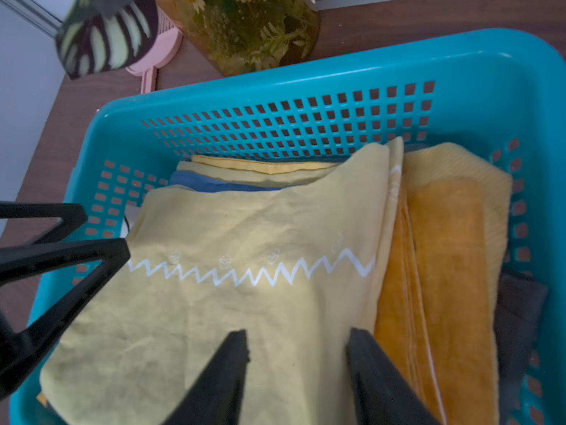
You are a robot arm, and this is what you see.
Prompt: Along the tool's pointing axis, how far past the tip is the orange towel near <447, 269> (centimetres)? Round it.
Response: It's 4cm.

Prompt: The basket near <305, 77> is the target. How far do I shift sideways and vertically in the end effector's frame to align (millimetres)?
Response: Move the gripper 14mm to the right and 84mm up.

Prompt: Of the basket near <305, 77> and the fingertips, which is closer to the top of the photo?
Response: The basket near <305, 77> is closer to the top edge than the fingertips.

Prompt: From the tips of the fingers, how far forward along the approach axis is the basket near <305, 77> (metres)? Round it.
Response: 0.11m more.

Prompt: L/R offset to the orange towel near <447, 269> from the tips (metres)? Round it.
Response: Close to 0.09m to the right.

